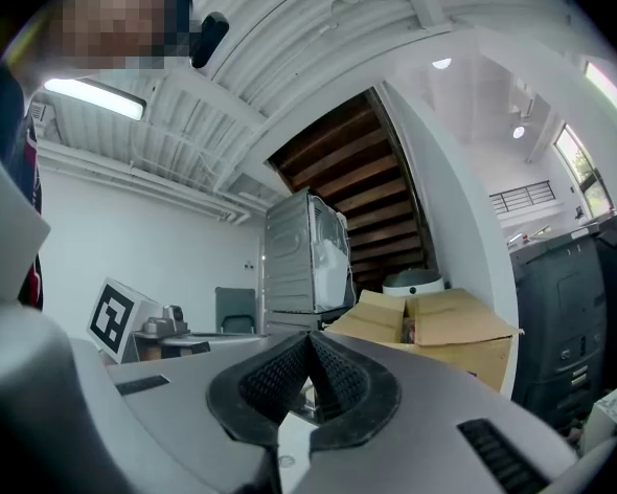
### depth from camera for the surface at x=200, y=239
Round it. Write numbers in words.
Two hundred eight centimetres.

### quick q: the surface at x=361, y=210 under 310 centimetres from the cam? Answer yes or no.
Yes.

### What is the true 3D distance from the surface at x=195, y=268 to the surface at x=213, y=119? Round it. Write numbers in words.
One hundred eighty-two centimetres.

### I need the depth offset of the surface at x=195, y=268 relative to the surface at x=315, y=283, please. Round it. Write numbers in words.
One hundred three centimetres.

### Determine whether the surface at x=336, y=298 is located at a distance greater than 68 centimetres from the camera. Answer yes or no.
Yes.

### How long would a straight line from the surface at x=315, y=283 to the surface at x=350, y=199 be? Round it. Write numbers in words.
One hundred twenty-seven centimetres.

